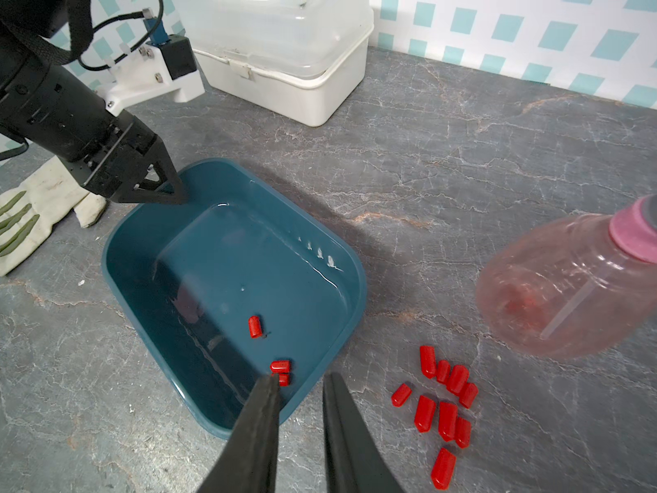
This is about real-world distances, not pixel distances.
Input: How far is the point at (573, 422) to the point at (623, 351)?
Output: 7.4 centimetres
Input: Calculate the distance from the point at (224, 245) to the point at (301, 414).
Output: It's about 18.6 centimetres.
Input: Checking: how far is the point at (322, 451) from my camera right now?
Output: Approximately 22.7 centimetres.
Input: Find the distance between the point at (301, 414) and the camera.
Output: It's about 23.9 centimetres away.
Input: Is the point at (573, 422) more remote from the camera than the point at (224, 245)? Reply YES or NO.
Output: NO.
Input: Say the depth of the point at (295, 420).
Output: Estimated at 23.7 centimetres.
Input: If you measured straight from the point at (295, 420) to the point at (322, 451) with a ruler, what would you get?
Output: roughly 3.0 centimetres
